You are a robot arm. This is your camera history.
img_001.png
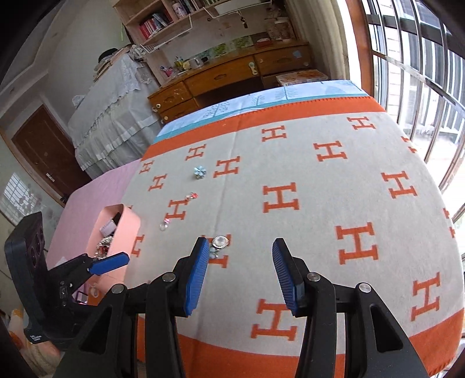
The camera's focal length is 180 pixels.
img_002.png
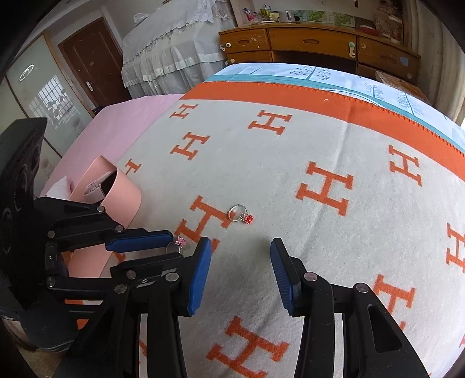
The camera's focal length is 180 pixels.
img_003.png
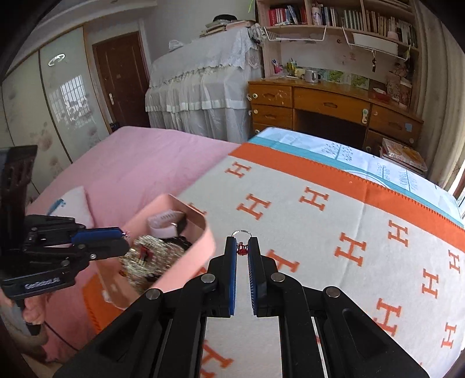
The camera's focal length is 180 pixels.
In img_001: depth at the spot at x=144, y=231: 295 mm
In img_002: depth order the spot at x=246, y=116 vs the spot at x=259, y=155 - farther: The spot at x=246, y=116
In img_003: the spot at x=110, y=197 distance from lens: 609 mm
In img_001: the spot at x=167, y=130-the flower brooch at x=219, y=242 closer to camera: The flower brooch at x=219, y=242
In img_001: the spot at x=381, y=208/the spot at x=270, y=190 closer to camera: The spot at x=381, y=208
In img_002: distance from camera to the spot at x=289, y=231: 133 mm
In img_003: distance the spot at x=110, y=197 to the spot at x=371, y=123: 1382 mm
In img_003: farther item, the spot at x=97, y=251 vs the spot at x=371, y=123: The spot at x=371, y=123
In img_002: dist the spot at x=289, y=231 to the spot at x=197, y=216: 83 mm
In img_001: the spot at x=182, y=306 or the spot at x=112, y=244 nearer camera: The spot at x=182, y=306
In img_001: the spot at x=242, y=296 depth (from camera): 176 mm
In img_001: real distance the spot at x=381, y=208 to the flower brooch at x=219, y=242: 212 mm
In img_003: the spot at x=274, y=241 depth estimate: 247 mm
